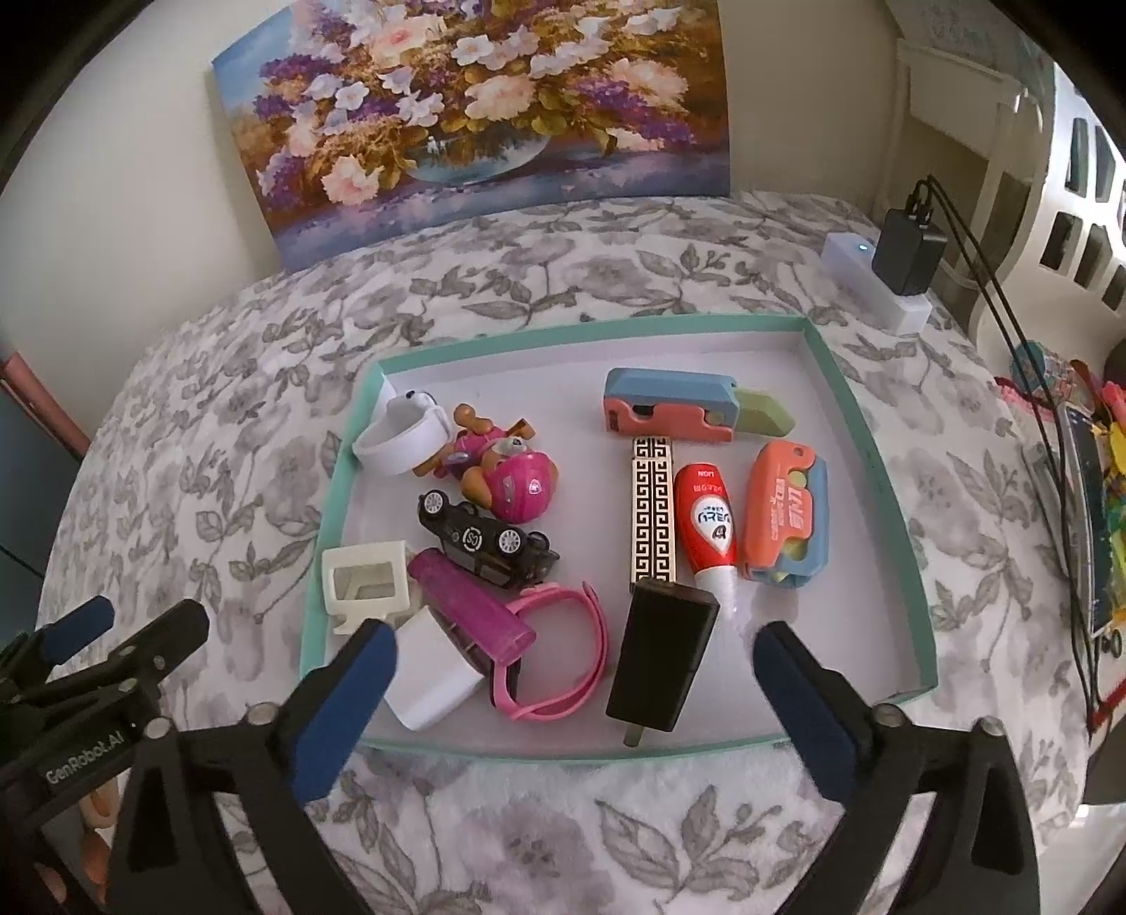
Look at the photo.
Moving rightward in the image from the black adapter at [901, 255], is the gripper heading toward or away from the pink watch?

away from

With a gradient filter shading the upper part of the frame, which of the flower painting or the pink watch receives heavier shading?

the flower painting

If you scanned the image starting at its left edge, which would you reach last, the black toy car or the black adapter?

the black adapter

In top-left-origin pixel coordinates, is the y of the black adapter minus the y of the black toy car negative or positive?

negative

